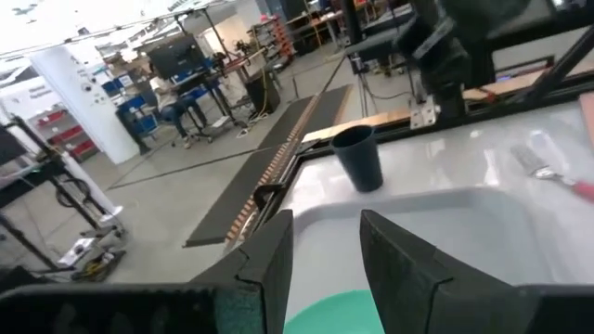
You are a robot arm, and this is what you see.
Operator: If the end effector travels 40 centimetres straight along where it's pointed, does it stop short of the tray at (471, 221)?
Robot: No.
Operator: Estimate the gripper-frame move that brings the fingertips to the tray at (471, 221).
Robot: 22.5 centimetres right, then 15.2 centimetres down, then 26.7 centimetres forward.
